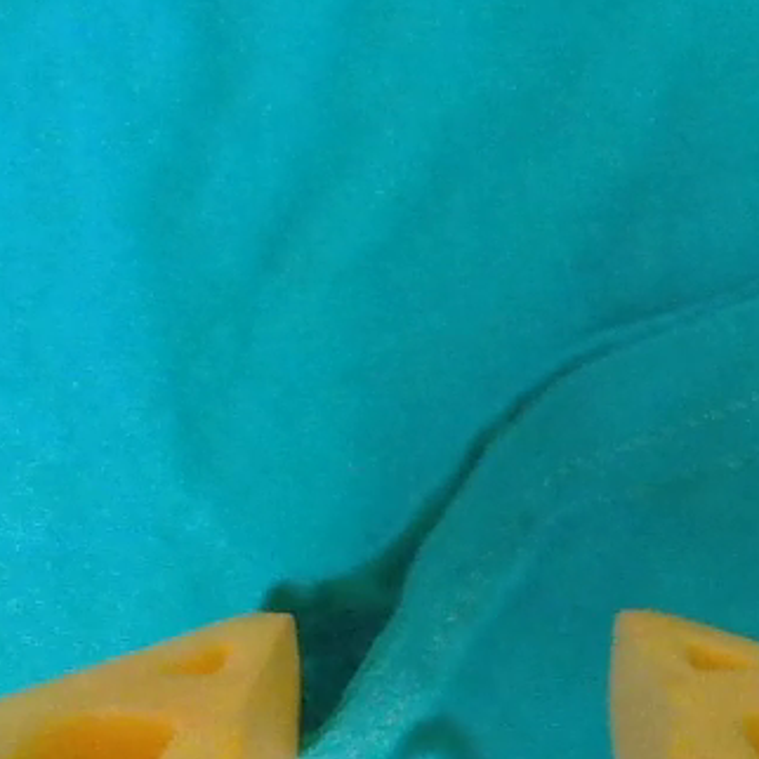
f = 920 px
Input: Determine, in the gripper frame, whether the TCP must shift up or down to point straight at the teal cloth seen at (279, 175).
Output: Up
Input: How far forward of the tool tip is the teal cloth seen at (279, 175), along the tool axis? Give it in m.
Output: 0.045 m
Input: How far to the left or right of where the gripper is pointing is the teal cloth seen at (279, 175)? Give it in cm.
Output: Left 2.2 cm
